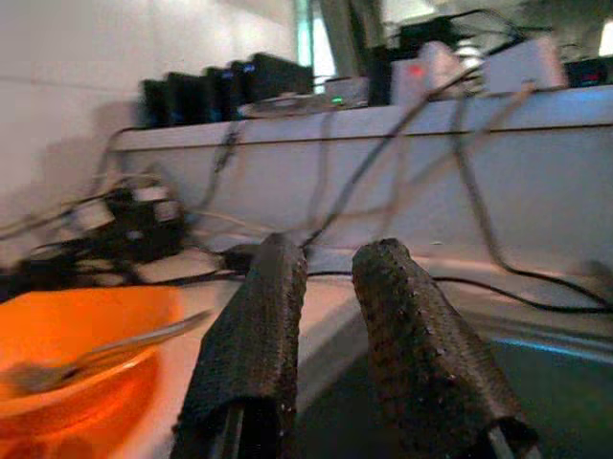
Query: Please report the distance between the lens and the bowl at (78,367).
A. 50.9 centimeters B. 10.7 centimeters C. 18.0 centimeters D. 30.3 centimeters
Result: D.
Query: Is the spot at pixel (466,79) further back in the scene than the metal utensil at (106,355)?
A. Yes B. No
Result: A.
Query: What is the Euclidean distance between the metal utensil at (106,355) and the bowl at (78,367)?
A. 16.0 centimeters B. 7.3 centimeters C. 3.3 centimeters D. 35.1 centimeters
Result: C.
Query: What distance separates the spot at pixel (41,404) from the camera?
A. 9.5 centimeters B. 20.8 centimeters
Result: B.
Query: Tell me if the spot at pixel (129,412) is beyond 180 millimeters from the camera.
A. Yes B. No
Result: A.
